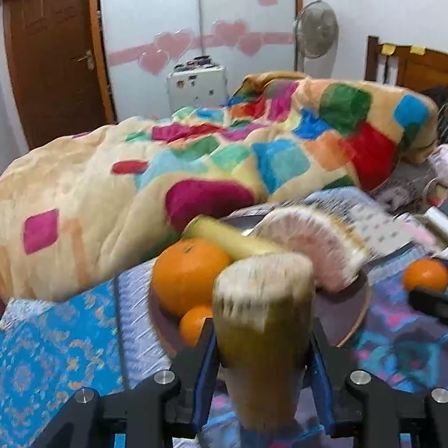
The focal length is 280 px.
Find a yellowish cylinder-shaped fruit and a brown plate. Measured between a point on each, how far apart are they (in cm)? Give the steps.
Yellowish cylinder-shaped fruit: at (263, 295), depth ≈ 8.1 cm
Brown plate: at (341, 311), depth ≈ 21.1 cm
Gap in the image plane ≈ 7.0 cm
Depth gap = 21.1 − 8.1 = 13.0 cm
Straight-line distance = √(gap in the image plane² + depth gap²) = √(7.0² + 13.0²) = 14.8 cm
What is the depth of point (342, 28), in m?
1.313
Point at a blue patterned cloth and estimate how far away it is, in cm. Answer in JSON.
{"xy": [57, 349], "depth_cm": 19.5}
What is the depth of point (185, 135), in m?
0.792
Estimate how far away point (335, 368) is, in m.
0.083
